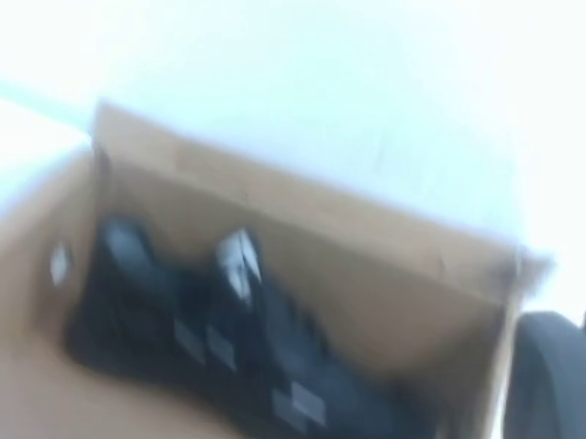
Compared with the shoe box near [25, 422], is the surface at [518, 84] closer to the camera? Write 1 for yes and 0 for no.
0

Compared with the surface at [258, 260], is the surface at [546, 50] closer to the camera? Write 1 for yes and 0 for no.
0

Compared with the surface at [459, 58], is the surface at [496, 358] closer to the camera? Write 1 for yes and 0 for no.
1

Where along the depth axis is the surface at [261, 204], counting from the camera (metres)? No need to be exact.
0.63 m

Give me the depth of the surface at [64, 337]. (in metres) No need to be exact.
0.64 m

